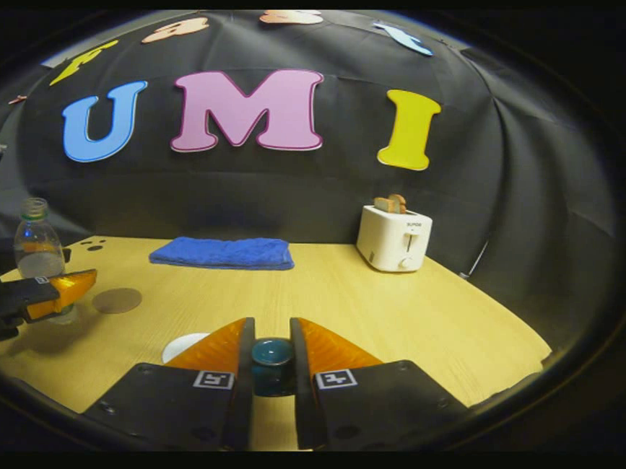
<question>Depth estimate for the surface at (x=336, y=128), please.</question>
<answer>That's 56.6cm.</answer>
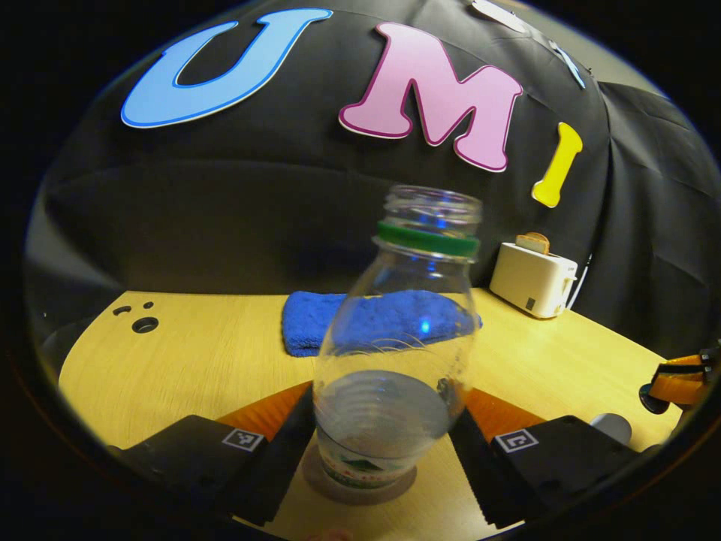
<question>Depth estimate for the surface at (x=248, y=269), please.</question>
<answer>That's 39.2cm.</answer>
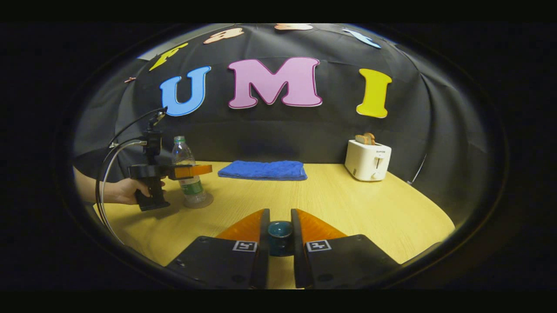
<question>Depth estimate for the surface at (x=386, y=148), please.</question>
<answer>That's 39.5cm.</answer>
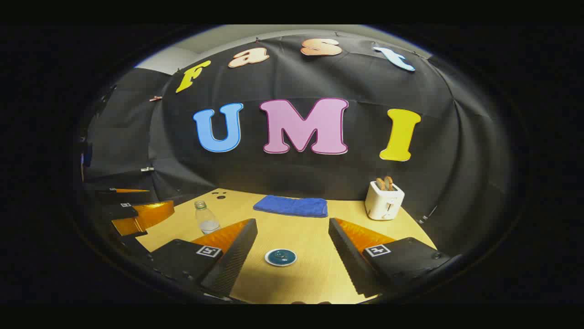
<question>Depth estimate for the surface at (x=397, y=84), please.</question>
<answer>That's 46.3cm.</answer>
